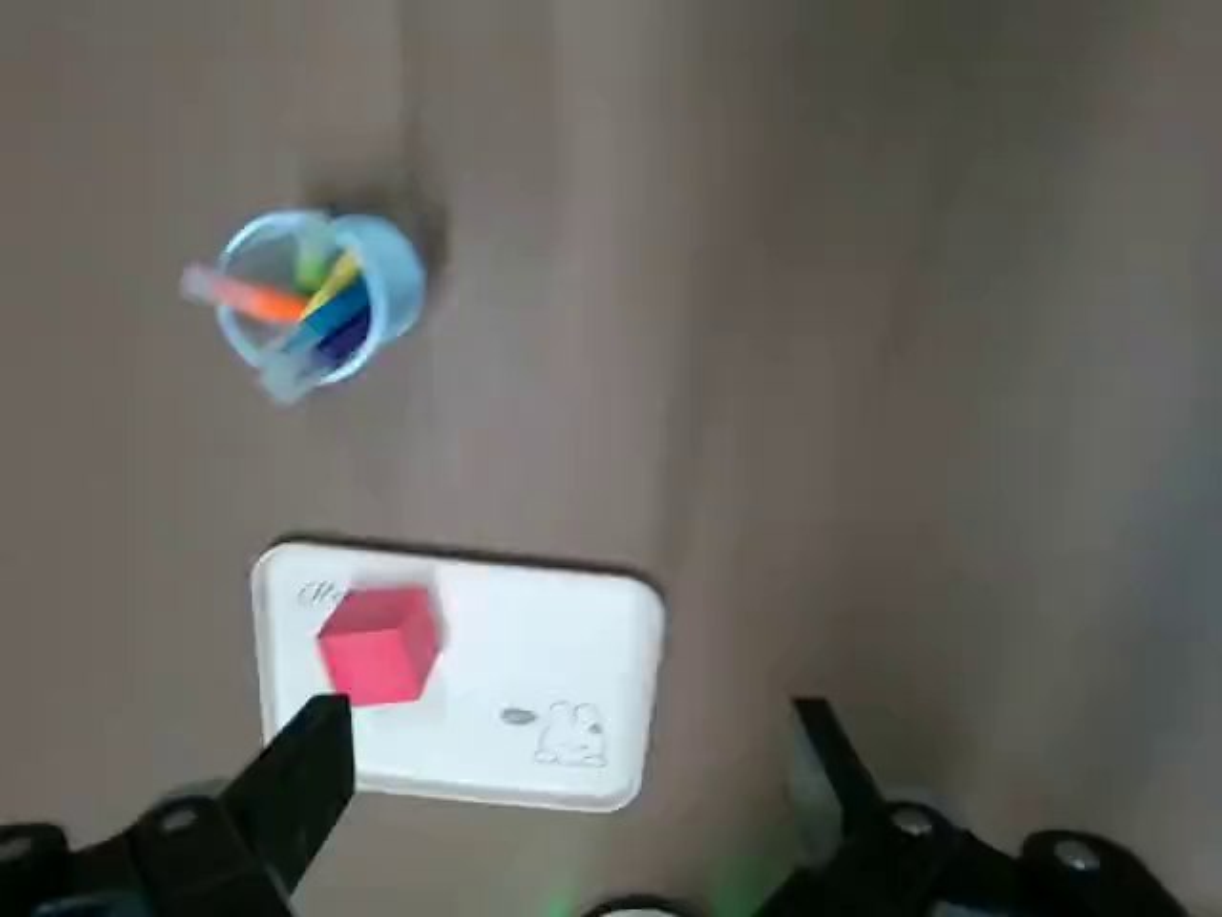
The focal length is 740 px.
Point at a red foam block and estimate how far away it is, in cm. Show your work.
Position in the image: (377, 644)
Opposite edges: (379, 581), (379, 705)
Size in the image = 705 - 581 = 124 px
True size ≈ 9.1 cm
Distance from the camera = focal length * true size / size in the image = 740 * 9.1 / 124 = 54.3 cm
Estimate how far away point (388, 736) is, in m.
0.606
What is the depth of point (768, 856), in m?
0.641
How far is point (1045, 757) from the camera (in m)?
0.598
